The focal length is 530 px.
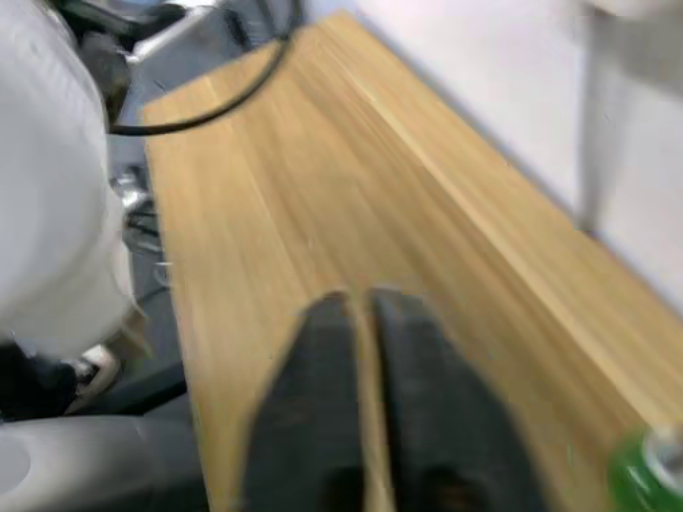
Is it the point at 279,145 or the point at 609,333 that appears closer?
the point at 609,333

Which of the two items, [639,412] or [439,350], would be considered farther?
[639,412]

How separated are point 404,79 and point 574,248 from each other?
257 millimetres

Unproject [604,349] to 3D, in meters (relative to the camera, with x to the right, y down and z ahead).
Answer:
(0.144, 0.051, 0.293)

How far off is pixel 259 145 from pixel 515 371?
1.020ft

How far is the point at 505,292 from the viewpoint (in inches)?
12.93

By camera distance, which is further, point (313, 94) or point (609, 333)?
point (313, 94)

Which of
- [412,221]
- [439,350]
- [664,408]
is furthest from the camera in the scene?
[412,221]

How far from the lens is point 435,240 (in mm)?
368

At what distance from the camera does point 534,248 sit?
34.2 centimetres

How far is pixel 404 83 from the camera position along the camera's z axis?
1.655 feet

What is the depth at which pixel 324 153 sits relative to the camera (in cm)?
46.2

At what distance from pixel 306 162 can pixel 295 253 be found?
107mm

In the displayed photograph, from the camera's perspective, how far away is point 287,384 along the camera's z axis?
0.231 ft

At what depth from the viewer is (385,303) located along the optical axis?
0.084 meters

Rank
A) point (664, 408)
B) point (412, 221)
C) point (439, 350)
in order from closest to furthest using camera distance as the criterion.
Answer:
point (439, 350)
point (664, 408)
point (412, 221)

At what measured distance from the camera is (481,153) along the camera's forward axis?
0.412m

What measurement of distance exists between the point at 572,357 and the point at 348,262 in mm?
154

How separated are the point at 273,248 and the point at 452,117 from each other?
0.194 meters

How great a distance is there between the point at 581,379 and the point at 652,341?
44 mm

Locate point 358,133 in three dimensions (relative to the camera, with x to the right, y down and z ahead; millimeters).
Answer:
(15, -109, 470)

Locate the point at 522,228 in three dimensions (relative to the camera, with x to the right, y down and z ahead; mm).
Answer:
(120, -18, 355)

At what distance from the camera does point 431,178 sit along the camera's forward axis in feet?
1.343
